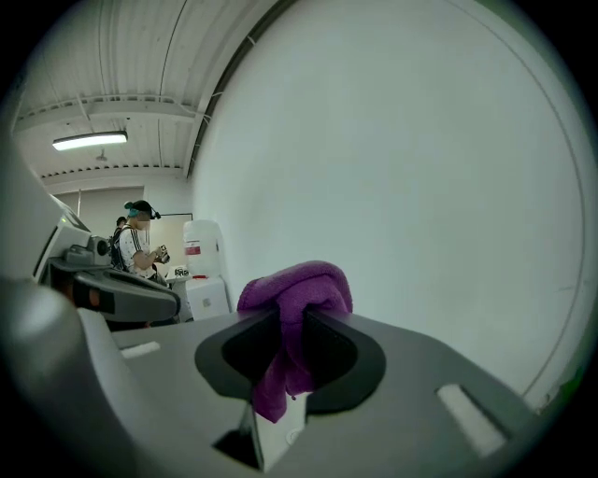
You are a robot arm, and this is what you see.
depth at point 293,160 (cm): 40.2
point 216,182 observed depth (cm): 105.7
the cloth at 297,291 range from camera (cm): 10.1
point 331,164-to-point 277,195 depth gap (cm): 15.2
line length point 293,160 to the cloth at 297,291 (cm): 41.0
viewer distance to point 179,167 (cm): 269.8
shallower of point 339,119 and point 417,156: point 417,156
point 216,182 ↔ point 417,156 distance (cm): 130.1
